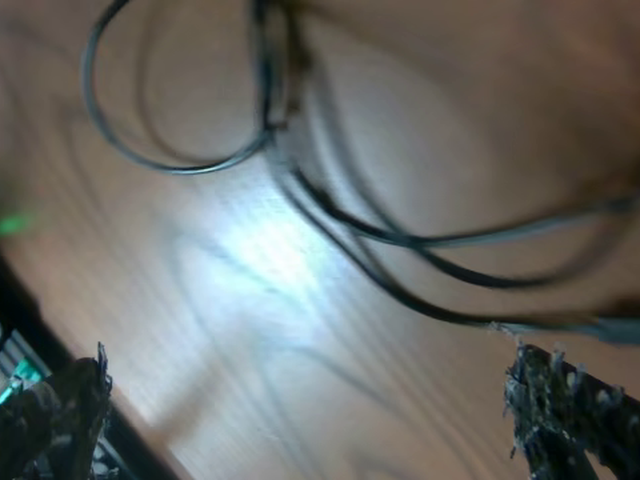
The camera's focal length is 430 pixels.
the spot at pixel (124, 58) vs the spot at pixel (614, 46) farther - the spot at pixel (124, 58)
estimated 3D distance, the spot at pixel (124, 58) to the spot at pixel (259, 360) - 21.0 cm
the spot at pixel (259, 360) camera range - 28.4 cm
